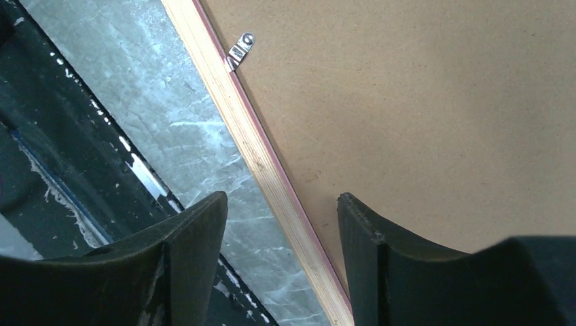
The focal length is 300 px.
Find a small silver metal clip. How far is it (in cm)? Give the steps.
Pixel: (240, 47)
Opposite edges: (227, 68), (251, 32)
Size in pixels = √((251 − 227)² + (68 − 32)²) = 43 px
True size ≈ 2.3 cm
Depth = focal length × true size / size in pixels = 300 × 2.3 / 43 = 16.0 cm
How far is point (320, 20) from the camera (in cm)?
15.3
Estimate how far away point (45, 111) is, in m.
0.191
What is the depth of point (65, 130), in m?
0.193
